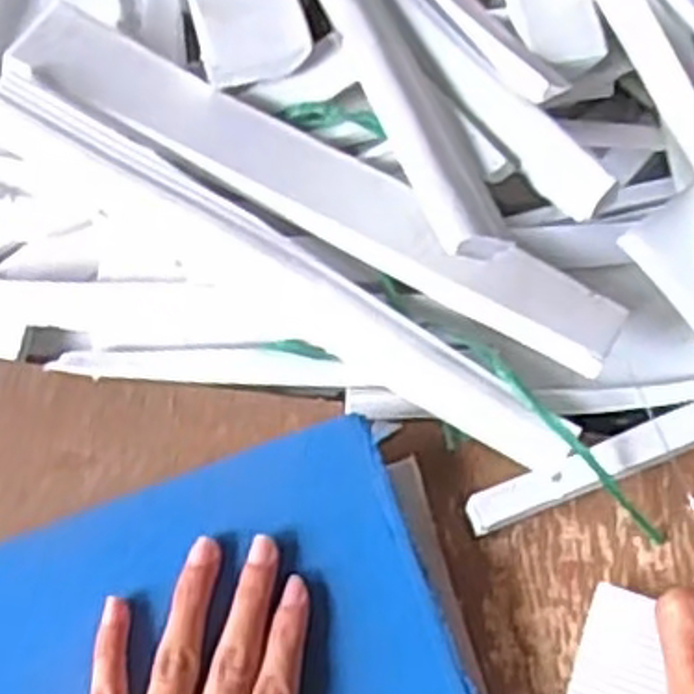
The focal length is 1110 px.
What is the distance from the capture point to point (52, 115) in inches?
18.47

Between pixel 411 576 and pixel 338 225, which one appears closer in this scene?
pixel 411 576

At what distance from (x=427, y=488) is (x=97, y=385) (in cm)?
15.2

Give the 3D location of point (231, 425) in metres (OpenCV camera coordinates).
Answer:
(-0.050, 0.034, 0.480)

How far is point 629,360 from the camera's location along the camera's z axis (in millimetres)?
474

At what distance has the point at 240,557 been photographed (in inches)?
16.92

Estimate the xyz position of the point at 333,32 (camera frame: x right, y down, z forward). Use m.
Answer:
(-0.006, -0.140, 0.488)

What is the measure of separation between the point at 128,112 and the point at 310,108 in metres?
0.08

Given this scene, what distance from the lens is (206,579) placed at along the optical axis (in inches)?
16.63

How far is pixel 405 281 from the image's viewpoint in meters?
0.46

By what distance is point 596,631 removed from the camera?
428 millimetres

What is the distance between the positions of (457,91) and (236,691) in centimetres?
26.0

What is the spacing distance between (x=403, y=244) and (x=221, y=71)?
109 millimetres

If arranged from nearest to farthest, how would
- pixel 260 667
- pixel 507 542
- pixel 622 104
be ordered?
1. pixel 260 667
2. pixel 507 542
3. pixel 622 104

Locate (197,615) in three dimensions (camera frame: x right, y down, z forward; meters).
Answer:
(-0.056, 0.100, 0.417)

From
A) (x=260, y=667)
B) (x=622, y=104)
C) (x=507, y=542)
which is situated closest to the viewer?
(x=260, y=667)

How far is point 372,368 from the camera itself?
470 millimetres

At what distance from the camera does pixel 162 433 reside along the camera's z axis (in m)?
0.48

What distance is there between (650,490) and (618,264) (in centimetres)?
9.5

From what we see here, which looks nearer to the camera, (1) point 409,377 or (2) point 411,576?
(2) point 411,576

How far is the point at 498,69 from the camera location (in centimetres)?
47.0

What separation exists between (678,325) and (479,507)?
116 mm

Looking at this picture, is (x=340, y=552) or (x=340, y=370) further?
(x=340, y=370)
